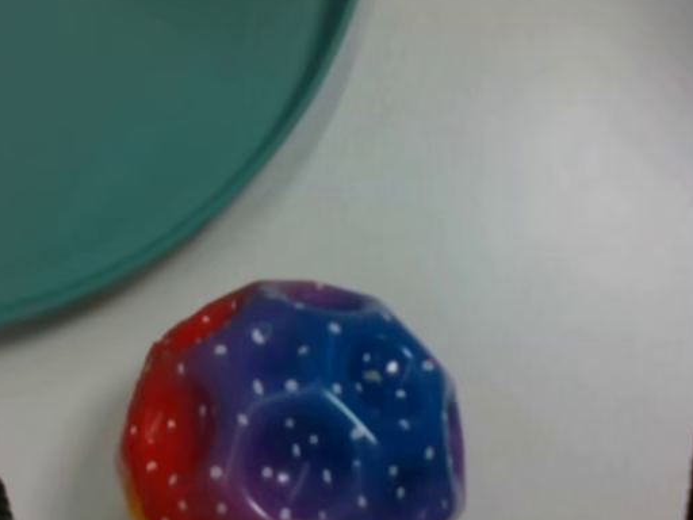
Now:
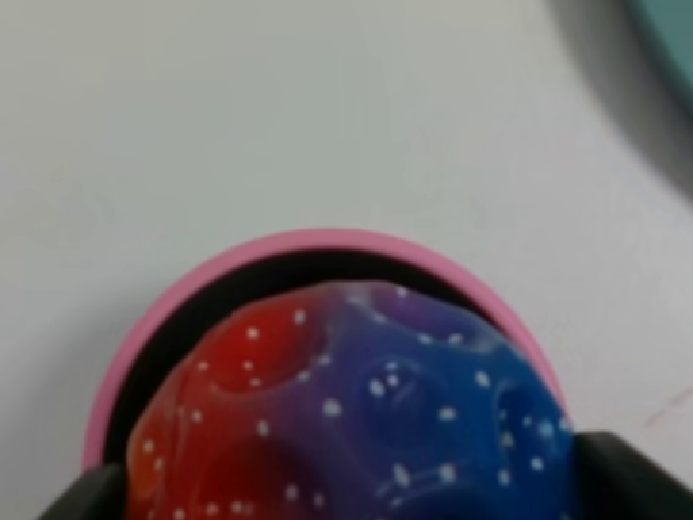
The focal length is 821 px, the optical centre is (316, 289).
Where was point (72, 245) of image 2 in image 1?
out of view
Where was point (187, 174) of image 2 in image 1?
out of view
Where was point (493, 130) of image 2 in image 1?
out of view
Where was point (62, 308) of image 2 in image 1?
out of view
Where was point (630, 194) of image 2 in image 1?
out of view
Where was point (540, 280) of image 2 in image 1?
out of view
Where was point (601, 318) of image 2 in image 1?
out of view
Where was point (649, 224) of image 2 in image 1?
out of view
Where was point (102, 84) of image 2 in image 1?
out of view
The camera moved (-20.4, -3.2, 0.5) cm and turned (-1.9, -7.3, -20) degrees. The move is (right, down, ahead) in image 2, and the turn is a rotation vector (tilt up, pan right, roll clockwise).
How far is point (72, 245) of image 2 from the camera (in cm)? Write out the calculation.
In image 1: out of view, so can't triangulate
Estimated depth ≈ 20.7 cm
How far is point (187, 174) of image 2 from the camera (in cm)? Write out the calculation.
In image 1: out of view, so can't triangulate
Estimated depth ≈ 20.7 cm
